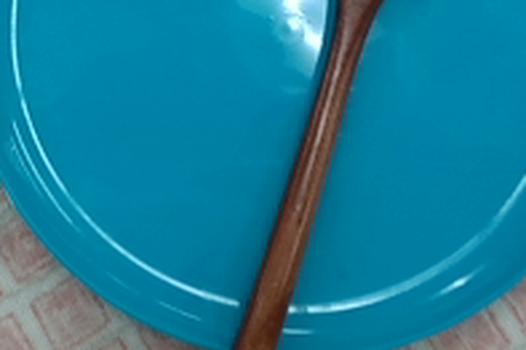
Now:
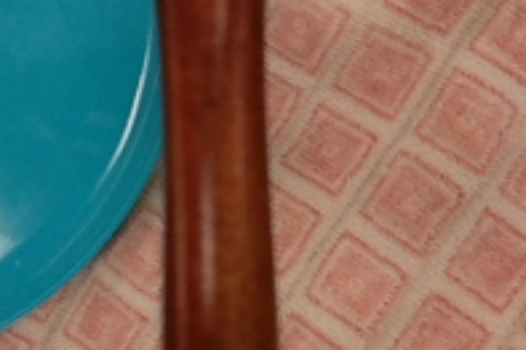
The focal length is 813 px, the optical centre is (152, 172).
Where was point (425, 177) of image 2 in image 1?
out of view
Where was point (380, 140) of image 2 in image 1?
out of view
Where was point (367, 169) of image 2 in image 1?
out of view
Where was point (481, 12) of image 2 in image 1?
out of view
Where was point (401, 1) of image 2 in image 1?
out of view
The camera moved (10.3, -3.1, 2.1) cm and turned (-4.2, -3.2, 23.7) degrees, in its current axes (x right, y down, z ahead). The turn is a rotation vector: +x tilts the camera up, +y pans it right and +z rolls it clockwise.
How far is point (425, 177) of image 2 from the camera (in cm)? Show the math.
Same point in image 1: out of view, so can't triangulate
Depth ≈ 18.5 cm
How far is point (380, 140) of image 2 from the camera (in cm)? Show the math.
Same point in image 1: out of view, so can't triangulate
Depth ≈ 18.9 cm
